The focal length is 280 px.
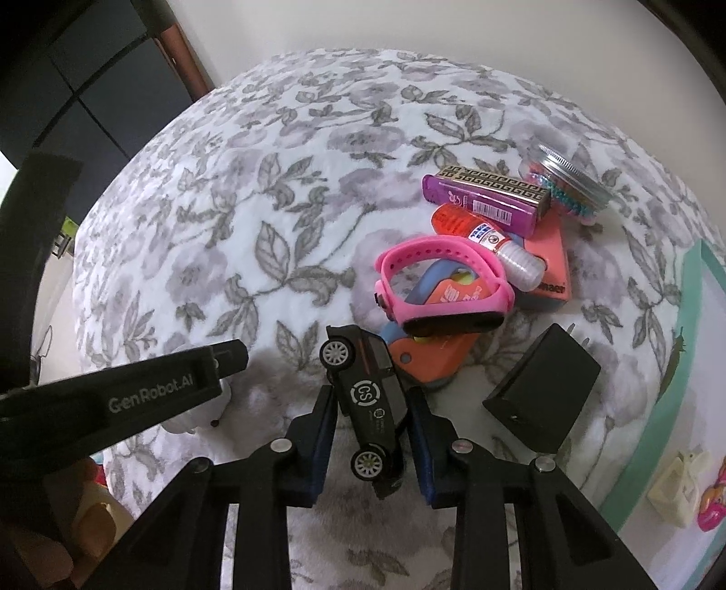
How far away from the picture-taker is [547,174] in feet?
0.434

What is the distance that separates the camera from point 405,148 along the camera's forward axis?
21.0 centimetres

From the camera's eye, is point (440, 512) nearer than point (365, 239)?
Yes

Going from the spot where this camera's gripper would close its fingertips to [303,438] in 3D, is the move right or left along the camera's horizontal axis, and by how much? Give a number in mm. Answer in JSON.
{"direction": "left", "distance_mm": 22}

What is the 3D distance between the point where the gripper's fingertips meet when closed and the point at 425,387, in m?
0.031

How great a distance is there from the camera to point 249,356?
6.59 inches

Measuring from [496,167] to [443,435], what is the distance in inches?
8.26

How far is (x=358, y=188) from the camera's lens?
0.658 feet

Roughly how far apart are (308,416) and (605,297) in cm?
19.5

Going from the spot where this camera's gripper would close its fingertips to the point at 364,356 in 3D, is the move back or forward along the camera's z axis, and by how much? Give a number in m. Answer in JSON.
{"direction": "back", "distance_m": 0.021}

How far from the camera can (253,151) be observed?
0.824 ft

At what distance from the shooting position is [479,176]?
0.521ft

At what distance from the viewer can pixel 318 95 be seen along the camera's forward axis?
0.284 metres

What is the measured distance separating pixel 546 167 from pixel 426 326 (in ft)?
0.434

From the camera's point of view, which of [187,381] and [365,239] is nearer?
[187,381]

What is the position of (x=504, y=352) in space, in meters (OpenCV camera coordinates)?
(0.076, 0.018, 0.142)

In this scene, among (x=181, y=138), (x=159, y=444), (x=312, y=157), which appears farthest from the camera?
(x=181, y=138)

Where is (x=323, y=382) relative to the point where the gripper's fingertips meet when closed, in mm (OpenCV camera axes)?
(-26, -1, 25)

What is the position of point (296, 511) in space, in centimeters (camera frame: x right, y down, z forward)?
(-4.1, 11.0, 13.0)

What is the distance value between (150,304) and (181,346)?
0.072 meters

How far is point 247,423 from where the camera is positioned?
0.152 m

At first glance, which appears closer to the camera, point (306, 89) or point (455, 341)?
point (455, 341)

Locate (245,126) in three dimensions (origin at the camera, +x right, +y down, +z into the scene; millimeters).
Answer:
(-167, -263, 287)

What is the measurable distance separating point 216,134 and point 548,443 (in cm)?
49.4

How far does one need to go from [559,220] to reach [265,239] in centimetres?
21.1

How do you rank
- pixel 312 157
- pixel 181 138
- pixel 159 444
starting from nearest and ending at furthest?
pixel 159 444 < pixel 312 157 < pixel 181 138

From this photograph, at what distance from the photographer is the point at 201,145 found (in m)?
0.298
